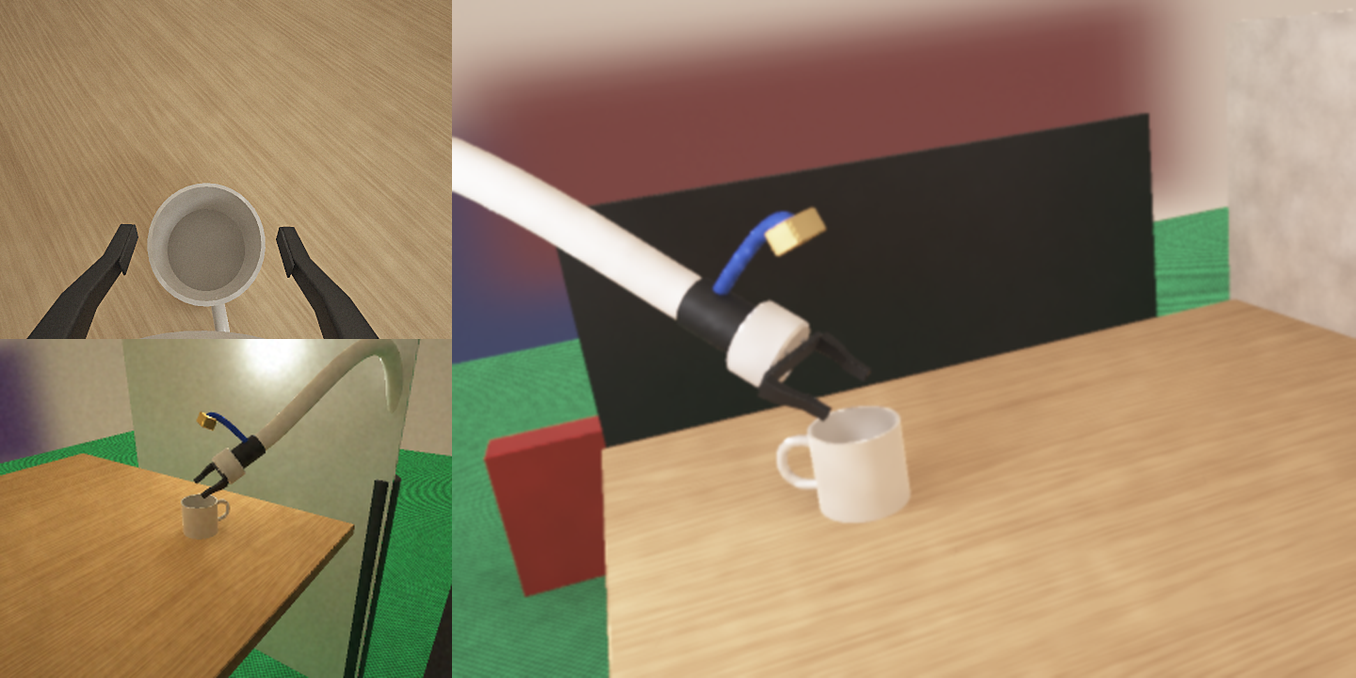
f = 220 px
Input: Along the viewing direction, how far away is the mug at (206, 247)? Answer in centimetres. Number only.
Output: 23.0
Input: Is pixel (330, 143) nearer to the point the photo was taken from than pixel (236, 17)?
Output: yes
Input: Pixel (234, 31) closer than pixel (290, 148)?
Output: no
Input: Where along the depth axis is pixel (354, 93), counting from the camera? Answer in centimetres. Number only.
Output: 33.9
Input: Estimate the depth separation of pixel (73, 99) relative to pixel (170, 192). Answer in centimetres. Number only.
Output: 4.1
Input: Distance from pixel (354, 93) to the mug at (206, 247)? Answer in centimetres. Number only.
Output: 30.0
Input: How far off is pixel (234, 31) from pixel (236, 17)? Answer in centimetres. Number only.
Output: 3.8
